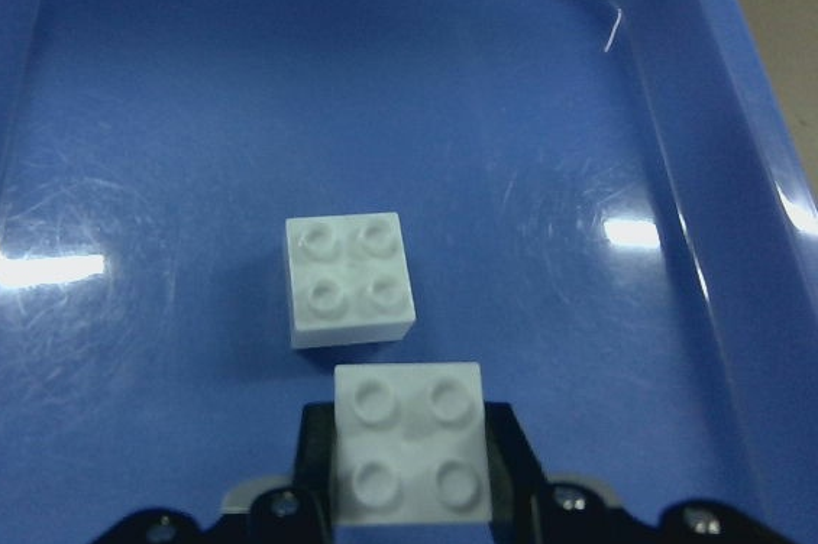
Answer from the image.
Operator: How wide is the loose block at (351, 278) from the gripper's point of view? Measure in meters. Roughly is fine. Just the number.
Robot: 0.03
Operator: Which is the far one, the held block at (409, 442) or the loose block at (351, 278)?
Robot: loose block
